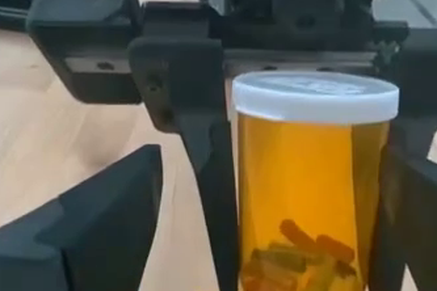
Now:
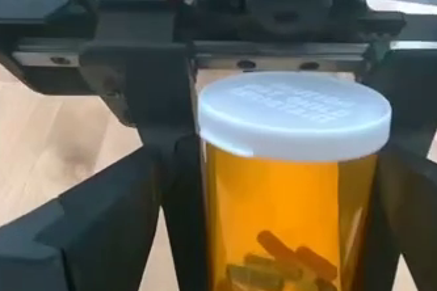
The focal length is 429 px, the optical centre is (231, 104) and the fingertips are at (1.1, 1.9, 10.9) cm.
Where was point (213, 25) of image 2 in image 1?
[241, 35]
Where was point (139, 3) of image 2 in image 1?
[180, 12]
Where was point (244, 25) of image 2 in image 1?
[268, 34]
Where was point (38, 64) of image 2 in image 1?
[85, 70]
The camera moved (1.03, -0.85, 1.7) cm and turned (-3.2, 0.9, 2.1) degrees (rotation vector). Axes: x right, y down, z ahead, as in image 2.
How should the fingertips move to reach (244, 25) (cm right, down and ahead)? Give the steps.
Same point in image 1: (268, 34)
Lens distortion: small
With the camera's turn undone = (268, 34) rotated by (3.2, -0.9, -2.1) degrees = (259, 8)
Shift in y = 8 - 25 = -17 px
Pixels from centre = 8 - 104 = -96 px
Depth = (focal length * move down - pixels from centre * move ahead) / shift = (429 * (-0.85) - (-96) * 1.7) / (-17) = (-364.65 - (-163.2)) / (-17) = -201.45 / (-17) = 11.8 cm
Right of the camera = (x - centre x) * depth / focal length = (244 - 231) * 11.8 / 429 = 0.4 cm
Down from the camera = (y - centre y) * depth / focal length = (25 - 104) * 11.8 / 429 = -2.2 cm
From the fingertips = (right, down, depth) - fingertips = (0.4, -2.2, 11.8) - (1.1, 1.9, 10.9) = (-0.7, -4.1, 0.9) cm
Is that point where the fingertips would close? no
